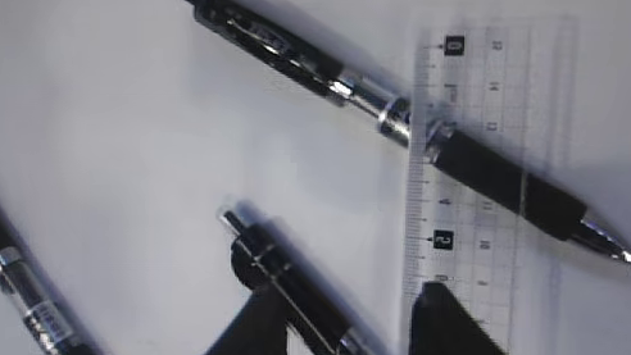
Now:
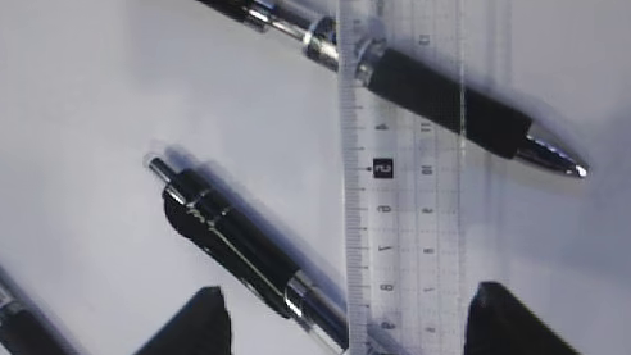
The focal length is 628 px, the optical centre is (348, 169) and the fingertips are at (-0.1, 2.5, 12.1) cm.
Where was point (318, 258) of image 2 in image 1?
[371, 319]
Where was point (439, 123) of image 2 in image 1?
[500, 203]
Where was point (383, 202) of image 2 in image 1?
[441, 271]
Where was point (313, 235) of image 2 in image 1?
[368, 296]
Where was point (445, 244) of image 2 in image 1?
[497, 316]
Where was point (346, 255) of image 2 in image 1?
[400, 319]
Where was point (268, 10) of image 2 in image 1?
[349, 89]
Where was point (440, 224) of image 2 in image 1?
[494, 297]
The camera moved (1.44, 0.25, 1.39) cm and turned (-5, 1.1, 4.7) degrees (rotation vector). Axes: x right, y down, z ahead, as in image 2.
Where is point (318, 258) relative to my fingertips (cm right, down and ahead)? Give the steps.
Match in image 1: (371, 319)
Lens distortion: small
Corrected for the turn = (371, 319) rotated by (5, -1.1, -4.7) degrees = (368, 260)
Shift in x = 368 - 318 = 50 px
Pixels from centre = 368 - 348 = 20 px
Depth = (focal length * move right - pixels from centre * move ahead) / shift = (628 * 1.44 - 20 * 1.39) / 50 = (904.32 - 27.8) / 50 = 876.52 / 50 = 17.5 cm
Right of the camera = (x - centre x) * depth / focal length = (318 - 348) * 17.5 / 628 = -0.8 cm
Down from the camera = (y - centre y) * depth / focal length = (258 - 169) * 17.5 / 628 = 2.5 cm
Offset = (right, down, depth) - fingertips = (-0.8, 2.5, 17.5) - (-0.1, 2.5, 12.1) = (-0.7, 0.0, 5.4) cm
Between the fingers? no
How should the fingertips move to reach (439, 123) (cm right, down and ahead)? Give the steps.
Match in image 1: (500, 203)
Lens distortion: small
Corrected for the turn = (500, 203) rotated by (5, -1.1, -4.7) degrees = (487, 136)
Shift in x = 487 - 439 = 48 px
Pixels from centre = 487 - 348 = 139 px
Depth = (focal length * move right - pixels from centre * move ahead) / shift = (628 * 1.44 - 139 * 1.39) / 48 = (904.32 - 193.21) / 48 = 711.11 / 48 = 14.8 cm
Right of the camera = (x - centre x) * depth / focal length = (439 - 348) * 14.8 / 628 = 2.1 cm
Down from the camera = (y - centre y) * depth / focal length = (123 - 169) * 14.8 / 628 = -1.1 cm
Offset = (right, down, depth) - fingertips = (2.1, -1.1, 14.8) - (-0.1, 2.5, 12.1) = (2.2, -3.6, 2.7) cm
Between the fingers? no
